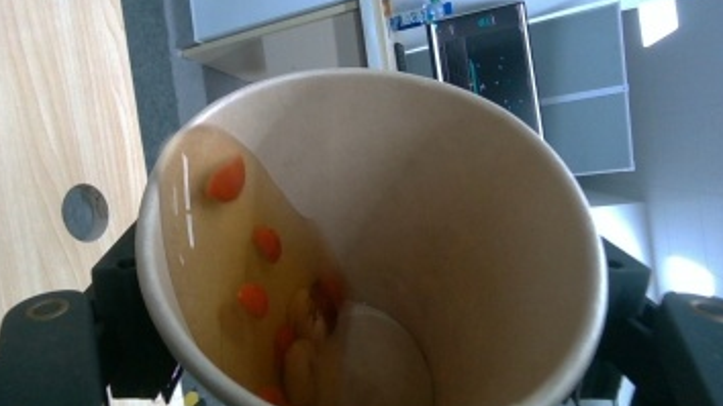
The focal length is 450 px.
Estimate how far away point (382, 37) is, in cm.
139.3
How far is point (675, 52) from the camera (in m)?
2.595
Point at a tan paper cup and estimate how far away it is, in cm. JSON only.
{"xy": [436, 192], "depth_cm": 10.8}
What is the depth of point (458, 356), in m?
0.105
